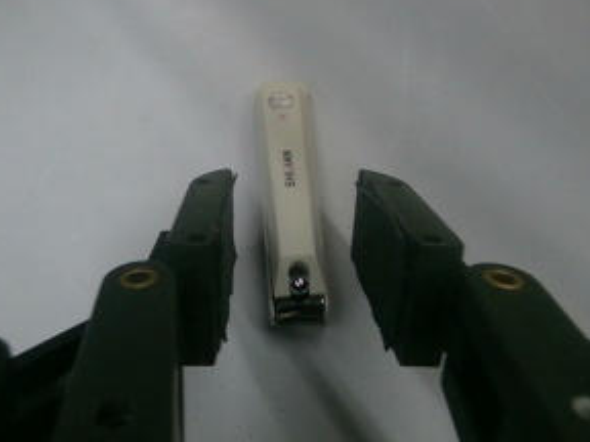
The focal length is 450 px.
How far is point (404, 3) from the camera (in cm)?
15.4
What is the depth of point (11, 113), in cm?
13.7
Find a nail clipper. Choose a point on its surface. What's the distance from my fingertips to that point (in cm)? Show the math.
Where the fingertips would meet: pixel (294, 222), depth ≈ 11.2 cm
Nail clipper: pixel (291, 205), depth ≈ 11.0 cm
Forward = object depth − fingertip depth = 11.0 − 11.2 = -0.2 cm
Right of the fingertips ≈ -0.1 cm
Down from the fingertips ≈ -0.4 cm
Straight-line distance = √(forward² + right² + down²) = √((-0.2)² + (-0.1)² + (-0.4)²) = 0.5 cm
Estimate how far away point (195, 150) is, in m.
0.128
